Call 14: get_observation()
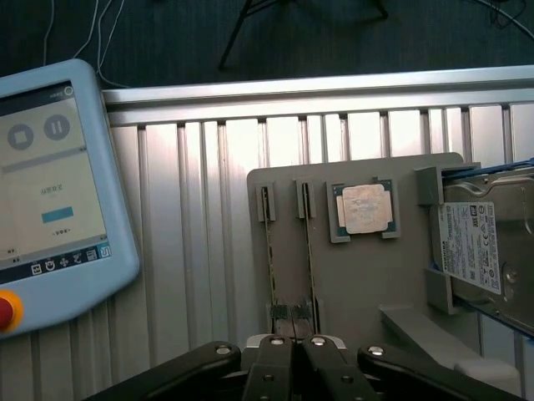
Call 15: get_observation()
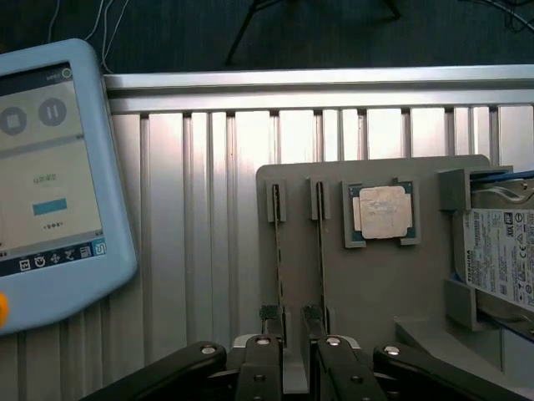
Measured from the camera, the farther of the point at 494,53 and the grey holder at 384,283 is the point at 494,53.
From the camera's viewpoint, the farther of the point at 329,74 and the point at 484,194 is the point at 329,74.
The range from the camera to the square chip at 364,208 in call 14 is 11.7 in.
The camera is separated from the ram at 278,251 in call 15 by 10.7 in.
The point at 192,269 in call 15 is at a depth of 11.7 in.
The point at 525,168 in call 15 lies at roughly 11.6 in from the camera.
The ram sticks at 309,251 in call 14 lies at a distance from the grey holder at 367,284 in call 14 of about 2.7 in.
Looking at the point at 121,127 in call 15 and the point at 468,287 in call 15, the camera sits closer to the point at 468,287 in call 15.
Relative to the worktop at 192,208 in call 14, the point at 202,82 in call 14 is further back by 32.4 in.
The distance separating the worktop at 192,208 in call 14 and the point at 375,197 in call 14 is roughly 6.8 in.
